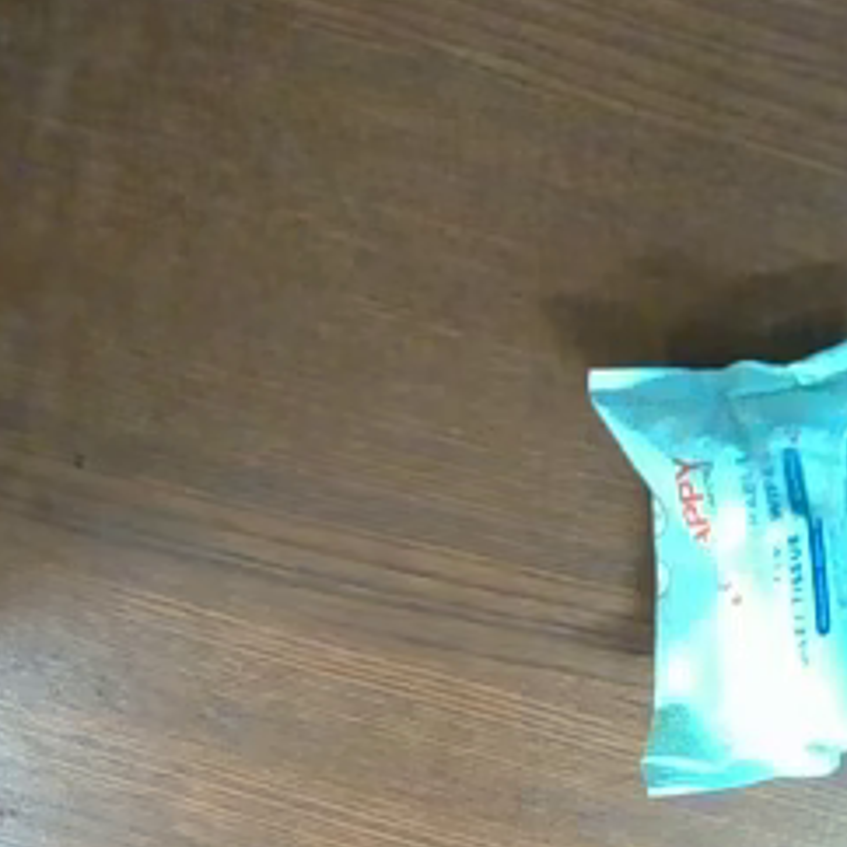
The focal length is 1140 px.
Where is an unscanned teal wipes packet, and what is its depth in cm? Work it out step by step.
Position in the image: (743, 439)
Endpoints: (742, 361), (801, 773)
Span in pixels = sqrt((801 - 742)**2 + (773 - 361)**2) = 416 px
Real span ~ 11.9 cm
Distance from the camera = focal length * real span / span in pixels = 1140 * 11.9 / 416 = 32.6 cm
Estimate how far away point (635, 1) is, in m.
0.331
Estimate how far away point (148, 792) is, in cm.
36.1
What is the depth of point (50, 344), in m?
0.347
